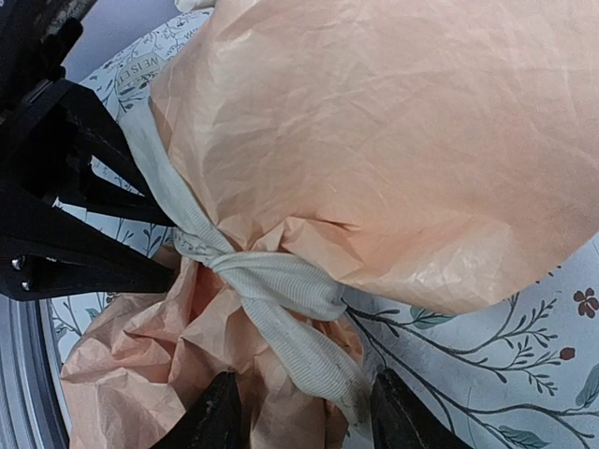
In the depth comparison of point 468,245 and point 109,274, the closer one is point 468,245.
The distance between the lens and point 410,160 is 75 mm.
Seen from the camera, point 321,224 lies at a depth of 98 mm.
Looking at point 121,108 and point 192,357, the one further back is point 121,108.
